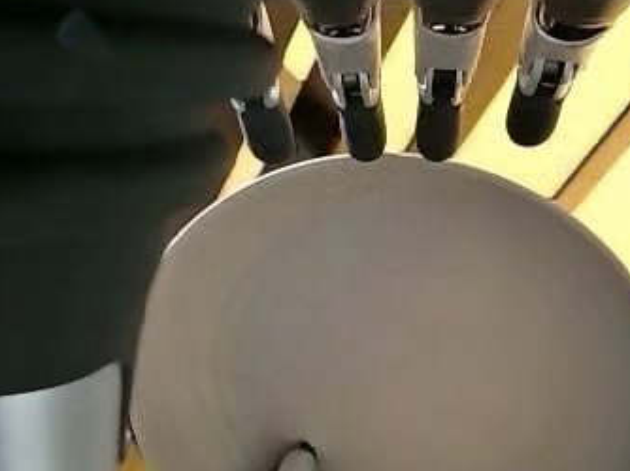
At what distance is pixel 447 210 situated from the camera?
0.668 feet

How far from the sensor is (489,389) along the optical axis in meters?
0.22

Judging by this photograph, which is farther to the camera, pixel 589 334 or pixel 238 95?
pixel 589 334

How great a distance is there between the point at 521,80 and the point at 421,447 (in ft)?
0.50

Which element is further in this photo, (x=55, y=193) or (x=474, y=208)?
(x=474, y=208)

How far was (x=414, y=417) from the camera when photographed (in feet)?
0.78

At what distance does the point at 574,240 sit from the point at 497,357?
0.06 meters

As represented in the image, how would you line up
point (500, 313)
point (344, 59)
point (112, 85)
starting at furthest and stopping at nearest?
point (500, 313)
point (344, 59)
point (112, 85)

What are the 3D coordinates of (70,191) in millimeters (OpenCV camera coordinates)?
(-21, -4, 55)

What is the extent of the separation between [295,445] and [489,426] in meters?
0.08

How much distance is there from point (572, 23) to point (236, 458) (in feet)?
0.67

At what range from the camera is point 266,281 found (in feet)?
0.76

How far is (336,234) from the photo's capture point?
0.22 m

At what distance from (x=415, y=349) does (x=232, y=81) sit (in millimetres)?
185

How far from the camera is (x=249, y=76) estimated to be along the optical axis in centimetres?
6.4

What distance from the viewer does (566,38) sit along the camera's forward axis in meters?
0.13

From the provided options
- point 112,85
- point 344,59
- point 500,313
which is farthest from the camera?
point 500,313

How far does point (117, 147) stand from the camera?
5.6cm

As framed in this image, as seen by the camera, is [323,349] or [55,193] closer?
[55,193]

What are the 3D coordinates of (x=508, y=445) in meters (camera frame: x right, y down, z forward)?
(0.077, 0.084, 0.225)

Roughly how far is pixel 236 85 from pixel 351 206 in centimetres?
15.2

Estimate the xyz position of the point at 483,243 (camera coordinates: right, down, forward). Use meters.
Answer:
(0.059, 0.003, 0.206)

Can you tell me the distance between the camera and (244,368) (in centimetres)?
24.4
